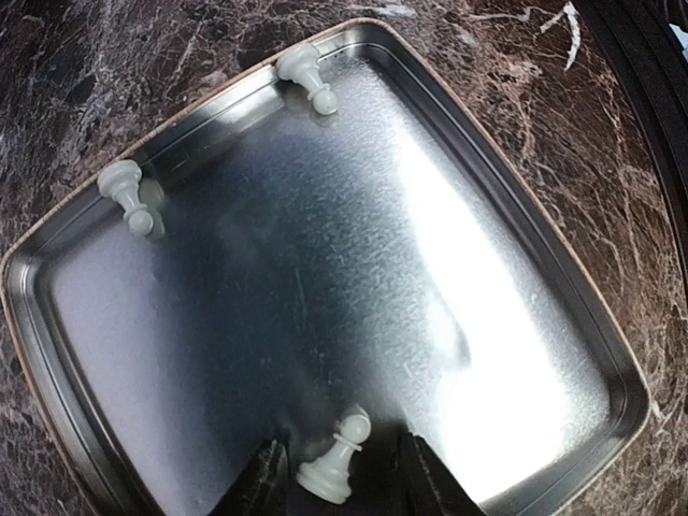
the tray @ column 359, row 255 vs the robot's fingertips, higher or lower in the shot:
higher
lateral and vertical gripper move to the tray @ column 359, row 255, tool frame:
0.004 m right, 0.045 m up
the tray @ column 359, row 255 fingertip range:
0.057 m
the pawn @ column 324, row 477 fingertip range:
0.009 m
